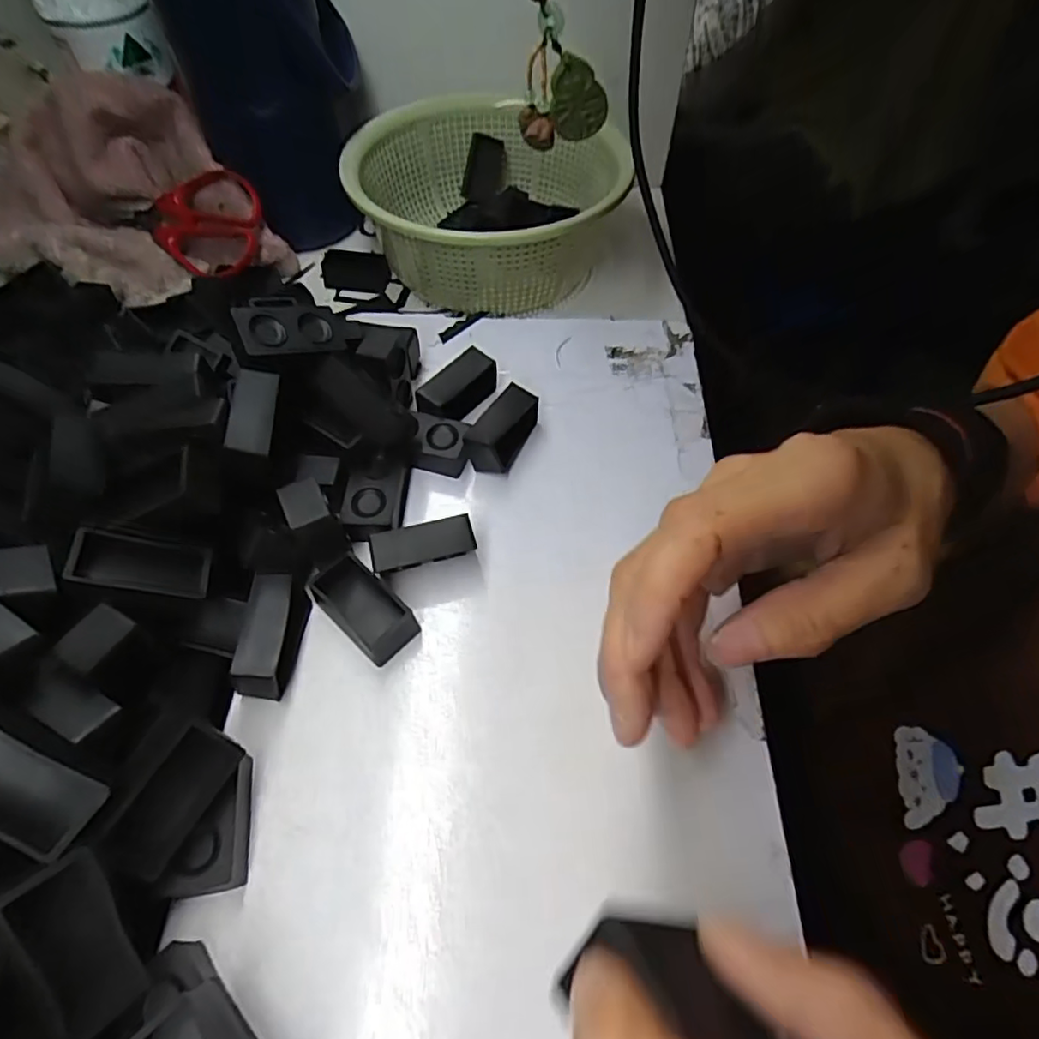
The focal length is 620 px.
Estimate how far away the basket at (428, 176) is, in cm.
40.9
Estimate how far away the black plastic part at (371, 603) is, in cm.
24.8
